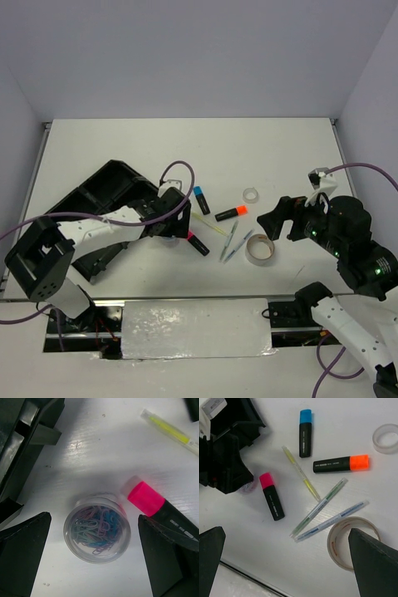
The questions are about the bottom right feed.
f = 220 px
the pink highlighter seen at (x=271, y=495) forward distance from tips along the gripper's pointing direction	22.3 centimeters
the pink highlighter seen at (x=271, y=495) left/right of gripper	left
